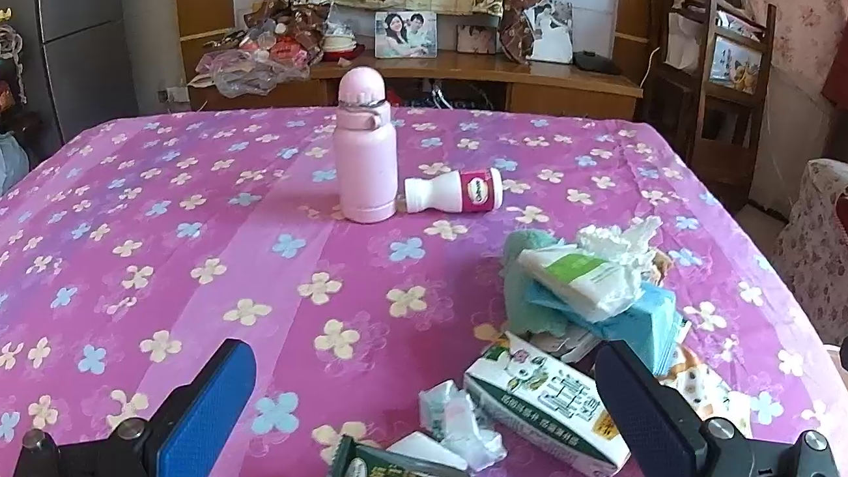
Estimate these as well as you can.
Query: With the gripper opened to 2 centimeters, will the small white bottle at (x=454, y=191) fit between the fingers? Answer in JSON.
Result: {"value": false}
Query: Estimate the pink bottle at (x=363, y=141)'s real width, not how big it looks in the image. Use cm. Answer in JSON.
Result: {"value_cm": 6.6}
